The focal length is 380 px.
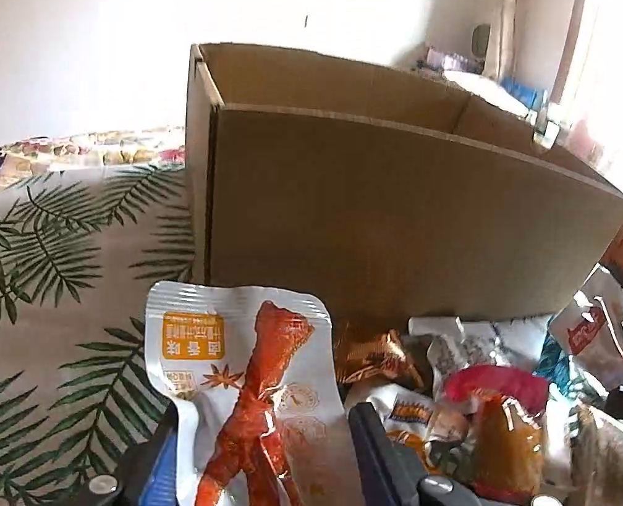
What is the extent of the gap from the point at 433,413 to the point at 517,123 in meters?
0.30

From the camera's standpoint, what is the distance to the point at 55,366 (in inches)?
5.93

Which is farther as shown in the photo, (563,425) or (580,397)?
(580,397)

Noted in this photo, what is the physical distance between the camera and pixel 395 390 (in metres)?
0.17

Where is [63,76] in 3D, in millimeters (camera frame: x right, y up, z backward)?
(-1178, 944, -1447)

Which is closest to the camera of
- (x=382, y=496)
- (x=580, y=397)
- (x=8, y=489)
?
(x=382, y=496)

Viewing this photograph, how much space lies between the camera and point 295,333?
12.9 cm

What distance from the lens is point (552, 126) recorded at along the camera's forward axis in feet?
4.81

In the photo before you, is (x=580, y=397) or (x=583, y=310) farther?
(x=580, y=397)

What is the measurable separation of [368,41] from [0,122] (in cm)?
201.4

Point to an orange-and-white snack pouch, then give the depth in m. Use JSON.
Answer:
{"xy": [270, 459], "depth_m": 0.097}

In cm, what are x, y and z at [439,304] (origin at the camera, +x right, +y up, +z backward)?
(7.4, -2.7, -20.7)

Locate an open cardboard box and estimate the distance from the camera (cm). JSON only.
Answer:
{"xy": [400, 199], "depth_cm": 14.9}

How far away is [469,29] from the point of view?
6.424 ft

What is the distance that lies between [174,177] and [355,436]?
293 millimetres

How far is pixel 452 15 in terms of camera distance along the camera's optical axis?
1.88 metres

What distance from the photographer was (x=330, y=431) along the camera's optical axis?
0.11 m

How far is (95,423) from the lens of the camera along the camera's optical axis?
0.13m

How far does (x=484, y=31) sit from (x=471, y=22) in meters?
0.12
